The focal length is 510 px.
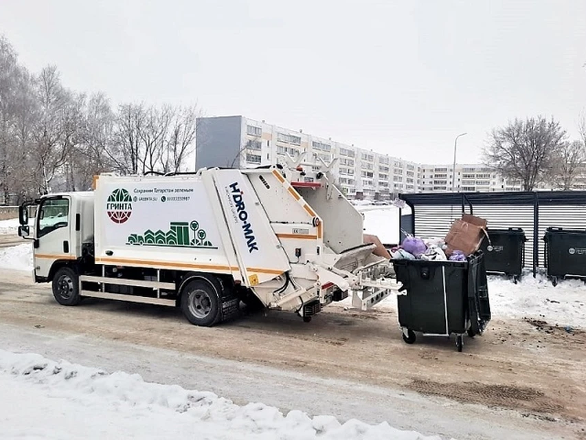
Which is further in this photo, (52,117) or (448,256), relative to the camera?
(52,117)

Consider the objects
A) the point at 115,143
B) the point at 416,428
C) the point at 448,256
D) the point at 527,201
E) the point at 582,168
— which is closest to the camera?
the point at 416,428

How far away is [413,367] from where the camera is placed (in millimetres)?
6065

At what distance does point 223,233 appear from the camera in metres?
7.73

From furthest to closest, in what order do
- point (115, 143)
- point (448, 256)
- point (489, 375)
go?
point (115, 143) → point (448, 256) → point (489, 375)

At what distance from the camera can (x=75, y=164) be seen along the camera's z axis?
4258 centimetres

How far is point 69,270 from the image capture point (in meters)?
9.52

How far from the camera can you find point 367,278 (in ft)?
24.6

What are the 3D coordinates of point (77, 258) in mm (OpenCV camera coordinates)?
(-4008, 723, 9336)

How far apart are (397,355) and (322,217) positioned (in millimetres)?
2875

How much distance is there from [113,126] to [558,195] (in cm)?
4284

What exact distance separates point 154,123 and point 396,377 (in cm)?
4348

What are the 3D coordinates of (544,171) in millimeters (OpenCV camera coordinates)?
(18297, -3527, 37153)

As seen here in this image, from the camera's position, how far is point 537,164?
36.3m

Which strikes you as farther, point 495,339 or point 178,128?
point 178,128

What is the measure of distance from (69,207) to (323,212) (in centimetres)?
476

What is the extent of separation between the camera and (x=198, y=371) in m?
5.89

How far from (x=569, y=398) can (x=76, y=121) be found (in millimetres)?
44950

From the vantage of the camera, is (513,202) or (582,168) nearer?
(513,202)

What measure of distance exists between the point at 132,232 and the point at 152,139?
3946 centimetres

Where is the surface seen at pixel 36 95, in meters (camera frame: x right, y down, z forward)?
(-22.13, -10.68, 43.07)

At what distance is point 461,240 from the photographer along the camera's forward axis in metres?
7.26

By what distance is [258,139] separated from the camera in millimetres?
72353
